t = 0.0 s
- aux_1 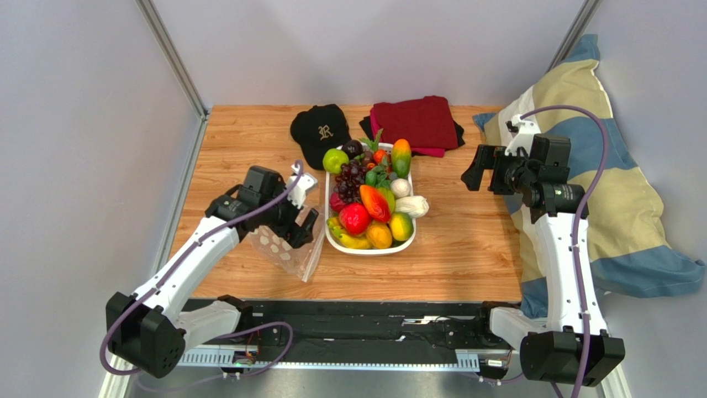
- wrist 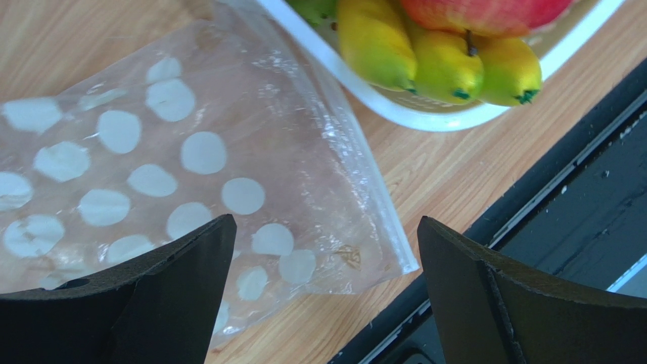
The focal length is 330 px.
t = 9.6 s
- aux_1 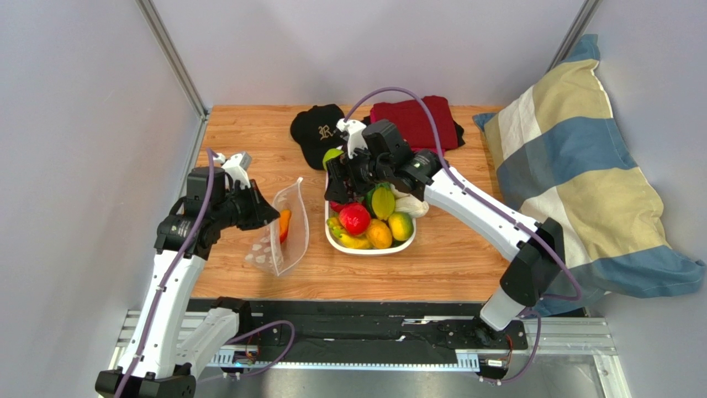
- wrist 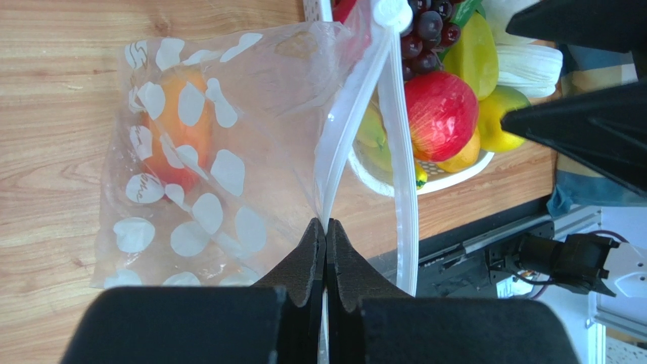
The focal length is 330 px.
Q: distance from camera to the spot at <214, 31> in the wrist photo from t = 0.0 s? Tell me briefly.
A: About 9.6 in.
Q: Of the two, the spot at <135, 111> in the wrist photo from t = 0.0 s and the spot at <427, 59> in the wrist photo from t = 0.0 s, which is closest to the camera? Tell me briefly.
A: The spot at <427, 59> in the wrist photo from t = 0.0 s.
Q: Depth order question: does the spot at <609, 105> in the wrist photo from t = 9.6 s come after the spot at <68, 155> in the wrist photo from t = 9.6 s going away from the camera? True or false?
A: False
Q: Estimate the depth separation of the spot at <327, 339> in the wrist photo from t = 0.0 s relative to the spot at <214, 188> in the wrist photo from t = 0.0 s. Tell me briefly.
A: Just about 3.4 in.
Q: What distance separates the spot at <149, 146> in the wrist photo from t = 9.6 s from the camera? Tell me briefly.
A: It's about 10.9 in away.
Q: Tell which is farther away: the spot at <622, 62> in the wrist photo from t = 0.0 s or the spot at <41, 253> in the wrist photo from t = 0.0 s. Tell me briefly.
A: That would be the spot at <622, 62> in the wrist photo from t = 0.0 s.
